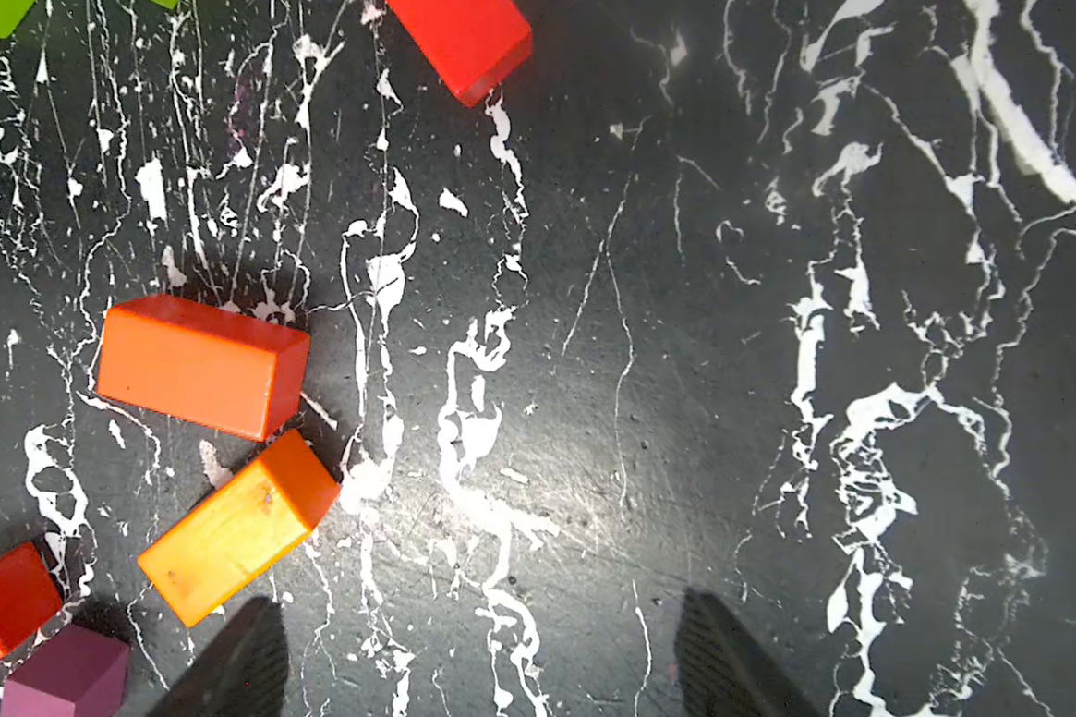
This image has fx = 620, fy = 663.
> How wide does the hand have to open to take the orange brick? Give it in meters. A rough figure will do.
0.03
> Between the orange brick at (237,529) and the purple cube at (62,697), how far is it? Give it in meters. A rough figure will do.
0.10
